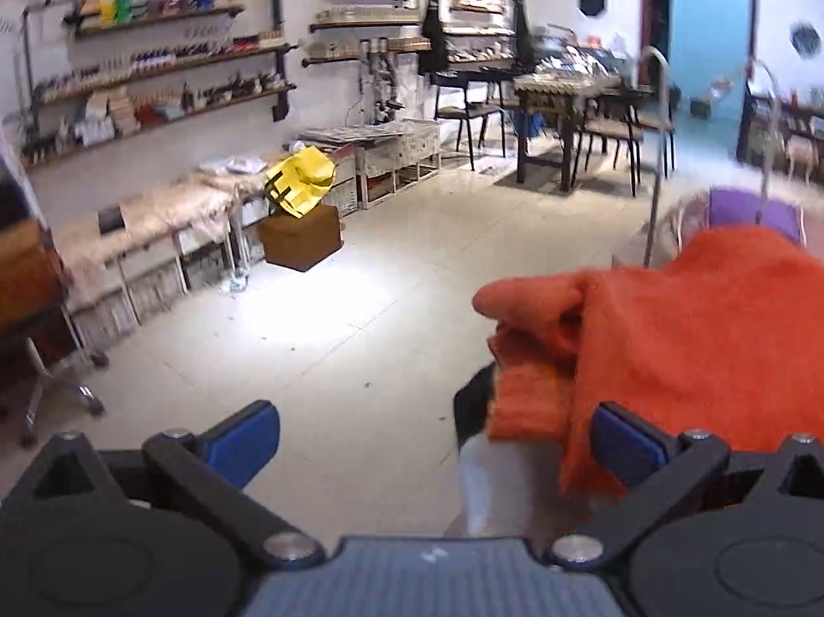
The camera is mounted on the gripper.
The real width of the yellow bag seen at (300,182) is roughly 32 centimeters.
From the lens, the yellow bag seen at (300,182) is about 209 centimeters away.
